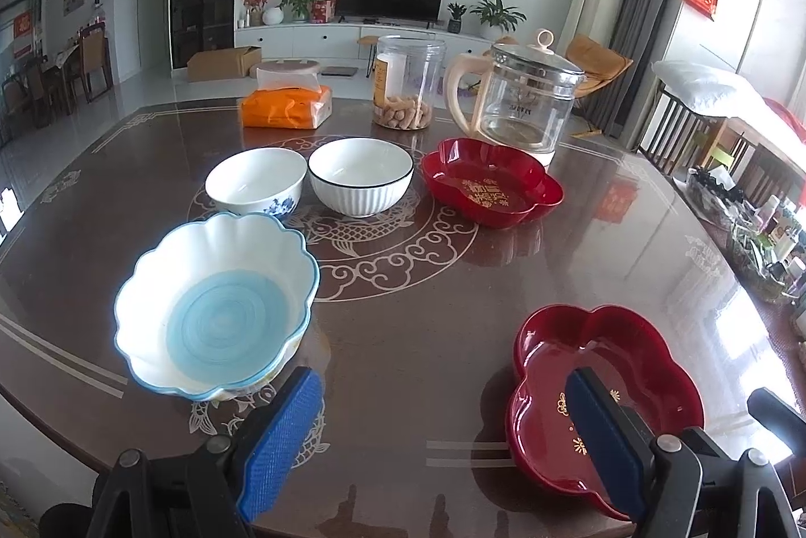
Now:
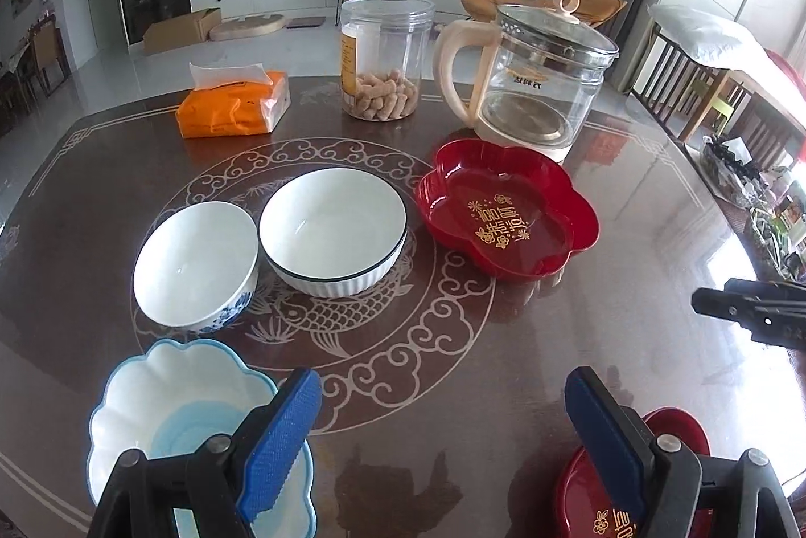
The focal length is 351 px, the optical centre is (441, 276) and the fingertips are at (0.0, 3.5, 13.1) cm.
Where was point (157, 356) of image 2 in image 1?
[214, 224]
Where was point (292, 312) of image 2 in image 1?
[320, 228]
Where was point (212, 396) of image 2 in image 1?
[247, 265]
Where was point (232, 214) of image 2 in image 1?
[289, 154]
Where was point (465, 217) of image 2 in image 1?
[458, 183]
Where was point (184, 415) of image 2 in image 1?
[220, 278]
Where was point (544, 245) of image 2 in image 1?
[520, 208]
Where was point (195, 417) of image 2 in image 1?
[229, 279]
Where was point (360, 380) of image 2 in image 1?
[364, 271]
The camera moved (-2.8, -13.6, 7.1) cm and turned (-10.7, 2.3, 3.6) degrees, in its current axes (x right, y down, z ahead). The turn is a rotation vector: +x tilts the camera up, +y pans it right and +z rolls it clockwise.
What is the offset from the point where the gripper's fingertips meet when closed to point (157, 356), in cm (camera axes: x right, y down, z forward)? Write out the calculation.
In image 1: (214, 224)
Lens distortion: too large to triangulate
Depth ~ 17.4 cm
Right of the camera ~ -19.1 cm
Down from the camera ~ 5.4 cm
Offset = (right, down, depth) - fingertips = (-19.1, 5.4, 17.4) - (0.0, 3.5, 13.1) = (-19.1, 1.9, 4.3) cm
If I closed now, would that point be between the fingertips? no
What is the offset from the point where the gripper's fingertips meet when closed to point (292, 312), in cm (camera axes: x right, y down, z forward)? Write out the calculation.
In image 1: (320, 228)
Lens distortion: small
Without the rotation = (320, 228) rotated by (10.7, -2.3, -3.6) degrees = (293, 166)
Parallax in y = 166 - 312 = -146 px
Pixels from centre = 166 - 276 = -110 px
Depth = (focal length * move down - pixels from centre * move ahead) / parallax = (351 * (-13.6) - (-110) * 7.1) / (-146) = (-4773.6 - (-781)) / (-146) = -3992.6 / (-146) = 27.3 cm
Right of the camera ~ -12.5 cm
Down from the camera ~ 3.0 cm
Offset = (right, down, depth) - fingertips = (-12.5, 3.0, 27.3) - (0.0, 3.5, 13.1) = (-12.5, -0.5, 14.2) cm
If I closed now, would that point be between the fingertips? no
